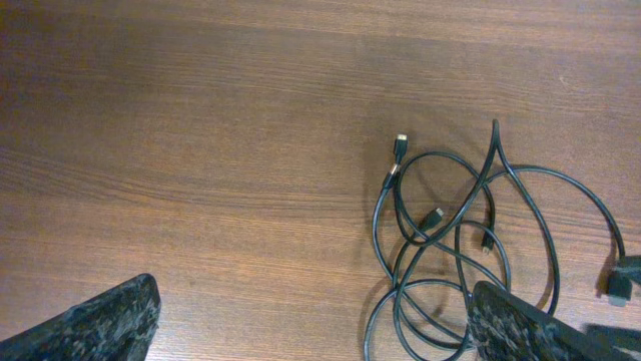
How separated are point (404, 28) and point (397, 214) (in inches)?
10.84

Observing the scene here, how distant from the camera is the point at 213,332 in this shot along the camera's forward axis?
0.38 meters

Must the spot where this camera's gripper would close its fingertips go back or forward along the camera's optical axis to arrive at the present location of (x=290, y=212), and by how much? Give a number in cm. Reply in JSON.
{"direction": "forward", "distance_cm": 31.9}

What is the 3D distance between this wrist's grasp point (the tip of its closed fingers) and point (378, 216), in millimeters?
319

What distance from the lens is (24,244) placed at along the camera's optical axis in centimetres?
40.7

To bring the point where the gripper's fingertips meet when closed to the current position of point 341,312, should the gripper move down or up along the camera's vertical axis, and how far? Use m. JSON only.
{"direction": "down", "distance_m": 0.122}

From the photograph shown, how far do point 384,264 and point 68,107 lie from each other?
0.48 metres

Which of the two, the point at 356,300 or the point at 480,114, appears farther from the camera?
the point at 480,114

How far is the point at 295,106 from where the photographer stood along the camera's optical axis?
0.45 metres

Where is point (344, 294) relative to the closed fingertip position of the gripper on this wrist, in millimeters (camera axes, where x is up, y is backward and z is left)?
(-102, -295, -28)

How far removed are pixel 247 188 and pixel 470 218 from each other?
28.6 cm

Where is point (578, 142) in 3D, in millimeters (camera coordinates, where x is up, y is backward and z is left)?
(51, -433, -346)

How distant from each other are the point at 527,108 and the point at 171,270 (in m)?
0.52

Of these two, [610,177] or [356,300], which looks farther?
[610,177]

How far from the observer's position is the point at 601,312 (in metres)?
0.38

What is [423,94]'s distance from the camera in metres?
0.45

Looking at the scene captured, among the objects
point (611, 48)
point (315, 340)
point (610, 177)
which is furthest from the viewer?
point (611, 48)

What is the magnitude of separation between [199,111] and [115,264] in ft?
0.73

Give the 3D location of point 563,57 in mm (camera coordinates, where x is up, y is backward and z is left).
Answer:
(178, -464, -349)

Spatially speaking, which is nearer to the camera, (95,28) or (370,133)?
(370,133)

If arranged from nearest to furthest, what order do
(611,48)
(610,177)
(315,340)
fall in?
1. (315,340)
2. (610,177)
3. (611,48)

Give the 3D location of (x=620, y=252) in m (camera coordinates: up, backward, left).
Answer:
(-0.088, -0.398, -0.370)

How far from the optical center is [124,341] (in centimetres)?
7.9

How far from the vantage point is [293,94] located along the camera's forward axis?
454 millimetres

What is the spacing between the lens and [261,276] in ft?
1.30

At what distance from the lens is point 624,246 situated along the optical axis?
0.40 m

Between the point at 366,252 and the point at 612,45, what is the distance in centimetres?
46.9
